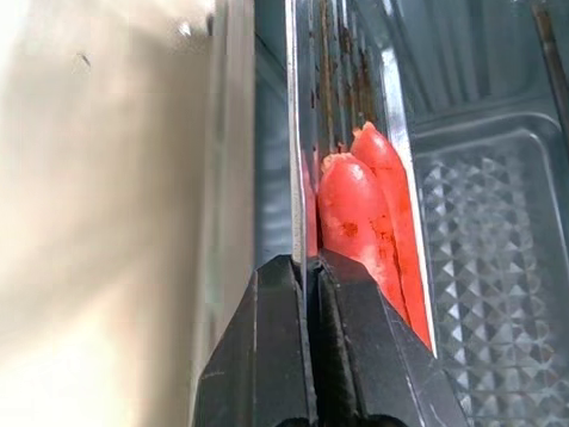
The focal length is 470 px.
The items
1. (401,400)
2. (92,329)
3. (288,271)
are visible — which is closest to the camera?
(401,400)

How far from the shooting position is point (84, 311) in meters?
0.160

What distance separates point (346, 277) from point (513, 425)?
0.732ft

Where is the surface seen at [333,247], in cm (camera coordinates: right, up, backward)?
(1.0, -0.7, -10.1)

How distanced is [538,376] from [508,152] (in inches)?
5.41

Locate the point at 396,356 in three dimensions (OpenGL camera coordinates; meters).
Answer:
(0.015, -0.019, -0.063)

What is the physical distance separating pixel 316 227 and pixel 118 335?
0.333 feet

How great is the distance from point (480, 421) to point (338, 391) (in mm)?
223

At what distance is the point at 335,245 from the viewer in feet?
0.332

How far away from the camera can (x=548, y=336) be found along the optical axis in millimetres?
250

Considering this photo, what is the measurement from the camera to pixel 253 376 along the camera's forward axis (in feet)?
0.201

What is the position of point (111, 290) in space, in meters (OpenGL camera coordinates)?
(-0.063, -0.028, -0.170)

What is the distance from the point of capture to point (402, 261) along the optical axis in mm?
116

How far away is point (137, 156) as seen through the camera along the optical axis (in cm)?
19.1

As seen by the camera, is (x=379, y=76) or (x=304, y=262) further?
(x=379, y=76)

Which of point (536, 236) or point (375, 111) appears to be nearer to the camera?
point (375, 111)

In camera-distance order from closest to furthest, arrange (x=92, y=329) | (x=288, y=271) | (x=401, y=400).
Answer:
1. (x=401, y=400)
2. (x=288, y=271)
3. (x=92, y=329)

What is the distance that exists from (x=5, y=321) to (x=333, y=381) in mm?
114

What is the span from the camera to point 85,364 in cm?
15.6

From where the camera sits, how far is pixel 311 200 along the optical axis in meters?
0.105

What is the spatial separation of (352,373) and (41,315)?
122 mm

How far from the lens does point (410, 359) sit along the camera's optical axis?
63 mm

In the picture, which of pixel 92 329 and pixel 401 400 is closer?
pixel 401 400
